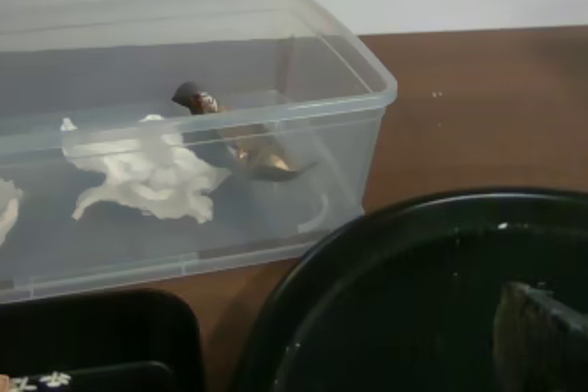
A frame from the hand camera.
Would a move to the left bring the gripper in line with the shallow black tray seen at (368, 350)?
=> nope
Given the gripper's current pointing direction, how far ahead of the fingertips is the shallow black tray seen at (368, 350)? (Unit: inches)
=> approx. 5.3in
